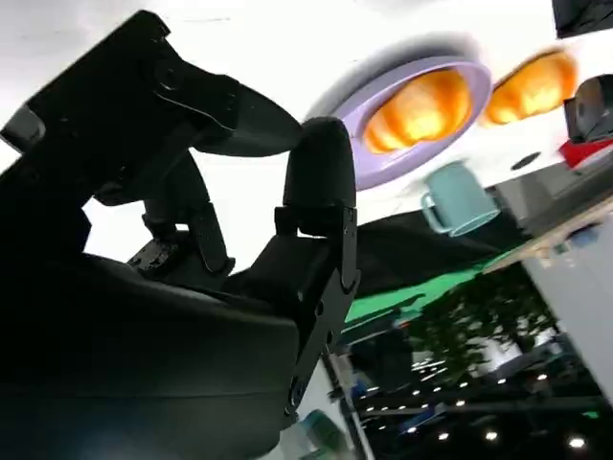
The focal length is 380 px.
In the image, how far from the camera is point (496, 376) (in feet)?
14.045

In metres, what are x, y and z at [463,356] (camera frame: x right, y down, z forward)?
(1.688, 1.324, 4.040)

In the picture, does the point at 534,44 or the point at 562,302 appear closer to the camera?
the point at 534,44

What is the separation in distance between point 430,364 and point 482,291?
1018mm

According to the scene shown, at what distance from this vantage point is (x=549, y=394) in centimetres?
391.8

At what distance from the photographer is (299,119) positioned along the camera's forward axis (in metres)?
0.323

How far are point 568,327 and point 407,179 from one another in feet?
7.948

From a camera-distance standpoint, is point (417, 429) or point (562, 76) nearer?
point (562, 76)

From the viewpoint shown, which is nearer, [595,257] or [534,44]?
[534,44]

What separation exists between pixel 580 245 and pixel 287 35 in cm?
227.2

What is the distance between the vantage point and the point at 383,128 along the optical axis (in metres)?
0.337

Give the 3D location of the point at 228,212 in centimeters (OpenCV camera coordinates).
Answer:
(-8.8, -2.4, 42.0)

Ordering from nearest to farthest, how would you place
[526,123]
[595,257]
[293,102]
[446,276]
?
[293,102] → [526,123] → [446,276] → [595,257]

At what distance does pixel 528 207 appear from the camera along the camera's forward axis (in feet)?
5.925

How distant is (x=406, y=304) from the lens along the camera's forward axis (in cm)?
120.6

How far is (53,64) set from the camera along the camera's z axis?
0.196m

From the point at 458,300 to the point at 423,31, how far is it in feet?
13.407

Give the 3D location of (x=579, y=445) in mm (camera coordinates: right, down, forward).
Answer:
(2736, 2123, 3731)

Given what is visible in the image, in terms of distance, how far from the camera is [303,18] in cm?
23.5

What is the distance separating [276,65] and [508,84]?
0.277 m

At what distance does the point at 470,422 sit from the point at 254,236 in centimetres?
496.5

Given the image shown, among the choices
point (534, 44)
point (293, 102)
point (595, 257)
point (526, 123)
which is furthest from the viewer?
point (595, 257)

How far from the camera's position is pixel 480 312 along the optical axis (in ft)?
12.674
